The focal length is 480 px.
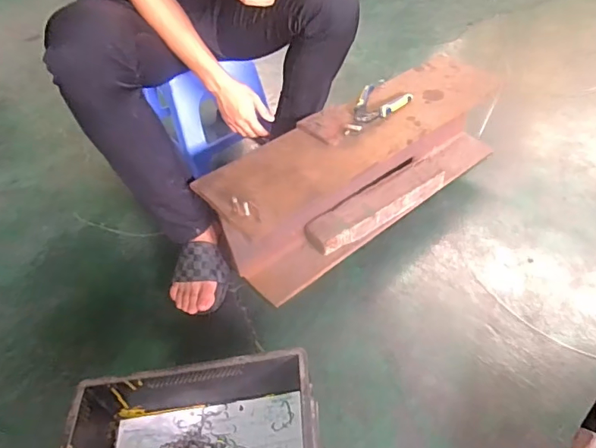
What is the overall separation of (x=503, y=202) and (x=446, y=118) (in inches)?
10.09

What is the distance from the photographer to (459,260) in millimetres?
962

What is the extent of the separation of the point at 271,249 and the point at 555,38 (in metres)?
1.403

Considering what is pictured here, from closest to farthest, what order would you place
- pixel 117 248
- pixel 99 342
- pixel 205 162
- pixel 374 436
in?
1. pixel 374 436
2. pixel 99 342
3. pixel 117 248
4. pixel 205 162

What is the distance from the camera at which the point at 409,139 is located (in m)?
0.935

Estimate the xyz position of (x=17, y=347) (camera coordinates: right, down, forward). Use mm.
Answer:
(-520, 233, 952)

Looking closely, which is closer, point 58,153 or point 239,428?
point 239,428

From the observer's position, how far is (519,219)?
1.037m

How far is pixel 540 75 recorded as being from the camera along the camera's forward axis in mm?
1372

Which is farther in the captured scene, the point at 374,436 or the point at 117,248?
the point at 117,248

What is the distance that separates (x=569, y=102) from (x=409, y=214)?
2.110 feet

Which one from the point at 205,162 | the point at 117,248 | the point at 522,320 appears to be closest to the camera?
the point at 522,320

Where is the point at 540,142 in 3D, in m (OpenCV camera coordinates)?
(0.647, -0.216, 1.205)

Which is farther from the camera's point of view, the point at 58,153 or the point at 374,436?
the point at 58,153

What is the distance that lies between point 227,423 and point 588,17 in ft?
6.258

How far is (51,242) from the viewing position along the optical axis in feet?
3.771

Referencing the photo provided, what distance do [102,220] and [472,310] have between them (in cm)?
84.9

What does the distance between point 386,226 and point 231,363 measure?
1.545ft

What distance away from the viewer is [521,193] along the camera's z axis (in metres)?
1.096

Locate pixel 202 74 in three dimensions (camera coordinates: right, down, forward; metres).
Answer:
(-0.182, -0.293, 0.968)

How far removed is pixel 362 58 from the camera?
1.677 meters

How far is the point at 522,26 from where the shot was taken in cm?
173.8

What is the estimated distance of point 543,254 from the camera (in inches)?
37.06
